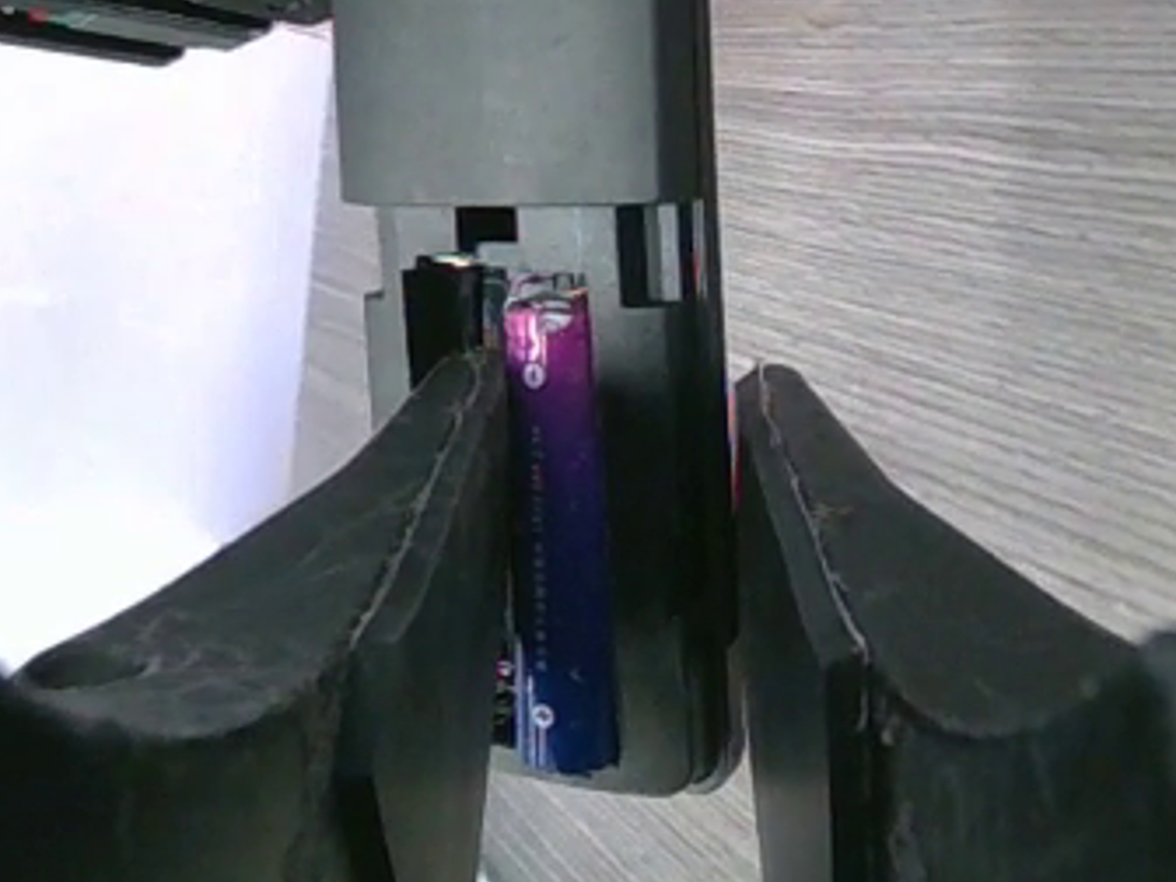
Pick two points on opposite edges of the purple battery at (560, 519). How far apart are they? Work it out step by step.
Actual size ≈ 4.2 cm
Edges: (554, 280), (568, 770)
Apparent size = √((568 - 554)² + (770 - 280)²) = 490 px
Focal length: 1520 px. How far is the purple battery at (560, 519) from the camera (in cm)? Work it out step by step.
Distance = focal length · actual size / apparent size = 1520 · 4.2 / 490 = 13.0 cm
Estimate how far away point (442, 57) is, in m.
0.135
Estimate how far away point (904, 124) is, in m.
0.298
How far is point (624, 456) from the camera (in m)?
0.129
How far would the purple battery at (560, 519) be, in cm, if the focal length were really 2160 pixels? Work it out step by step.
Distance = focal length · actual size / apparent size = 2160 · 4.2 / 490 = 18.5 cm
